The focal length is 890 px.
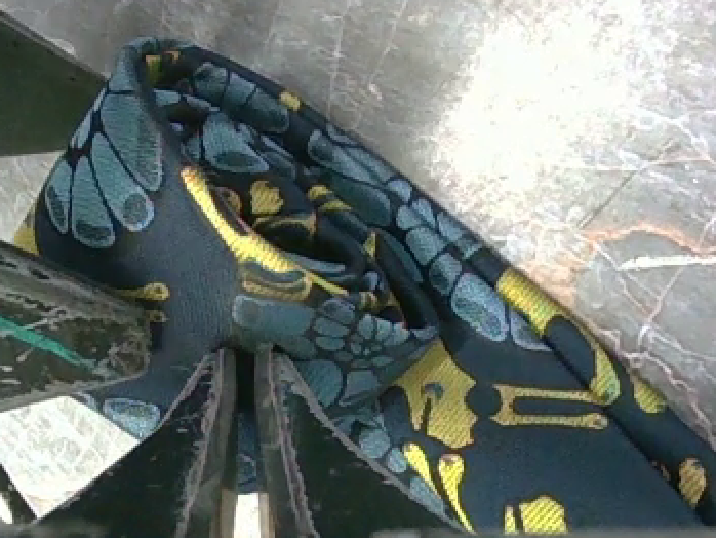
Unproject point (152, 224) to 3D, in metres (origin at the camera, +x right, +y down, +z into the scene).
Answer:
(-0.032, -0.007, 0.134)

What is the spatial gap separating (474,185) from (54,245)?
0.241ft

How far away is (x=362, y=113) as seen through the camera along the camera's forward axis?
6.64 inches

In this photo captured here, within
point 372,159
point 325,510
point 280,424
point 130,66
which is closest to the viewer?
point 325,510

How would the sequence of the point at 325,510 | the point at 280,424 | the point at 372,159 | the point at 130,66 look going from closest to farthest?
the point at 325,510 < the point at 280,424 < the point at 130,66 < the point at 372,159

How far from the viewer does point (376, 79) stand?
0.167 meters

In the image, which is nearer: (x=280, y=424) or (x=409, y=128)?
(x=280, y=424)

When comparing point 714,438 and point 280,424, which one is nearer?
point 280,424

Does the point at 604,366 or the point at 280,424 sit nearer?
the point at 280,424

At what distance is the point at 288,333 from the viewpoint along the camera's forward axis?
140mm

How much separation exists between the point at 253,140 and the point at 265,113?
0.012m

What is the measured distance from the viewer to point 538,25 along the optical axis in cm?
15.3

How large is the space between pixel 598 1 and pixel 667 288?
4.8cm

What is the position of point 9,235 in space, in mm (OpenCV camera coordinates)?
(-87, -8, 212)

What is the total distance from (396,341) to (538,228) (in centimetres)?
3.1

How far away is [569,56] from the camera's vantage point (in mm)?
151

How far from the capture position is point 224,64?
0.160 metres

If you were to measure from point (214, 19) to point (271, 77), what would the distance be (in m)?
0.019

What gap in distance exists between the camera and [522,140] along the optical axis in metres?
0.156

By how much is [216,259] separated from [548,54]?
66 millimetres

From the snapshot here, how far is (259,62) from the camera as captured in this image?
177mm

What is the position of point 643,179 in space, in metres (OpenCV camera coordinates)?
(0.045, -0.014, 0.149)

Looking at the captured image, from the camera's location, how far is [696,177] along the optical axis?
145mm
